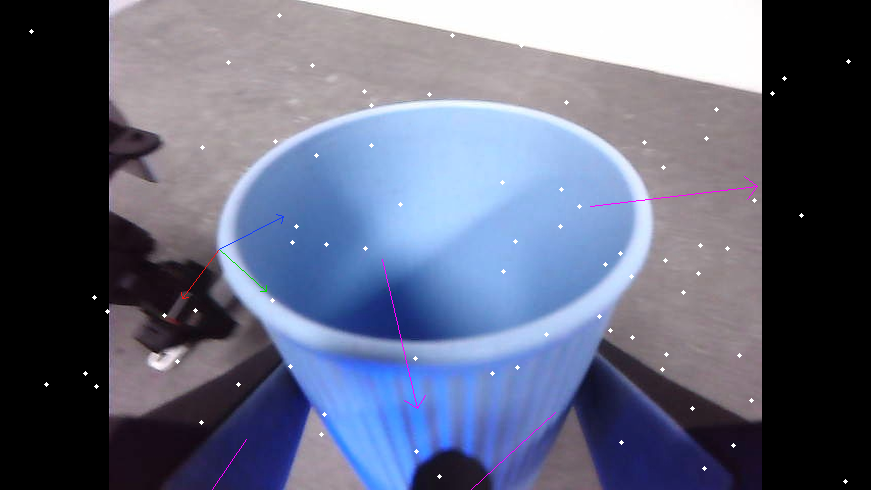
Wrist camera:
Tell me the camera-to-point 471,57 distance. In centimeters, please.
Close to 69.1 cm.

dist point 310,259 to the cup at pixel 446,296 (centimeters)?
roughly 4.7 cm

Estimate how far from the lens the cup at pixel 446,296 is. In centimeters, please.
Approximately 14.1 cm.

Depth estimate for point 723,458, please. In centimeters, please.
That's 6.8 cm.

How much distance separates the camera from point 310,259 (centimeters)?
That's 10.9 cm.

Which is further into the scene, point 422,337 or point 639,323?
That's point 639,323.

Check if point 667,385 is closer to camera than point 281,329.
No.

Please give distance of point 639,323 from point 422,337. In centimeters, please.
30.5 cm or so.

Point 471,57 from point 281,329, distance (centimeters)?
Best guess: 69.4 cm.

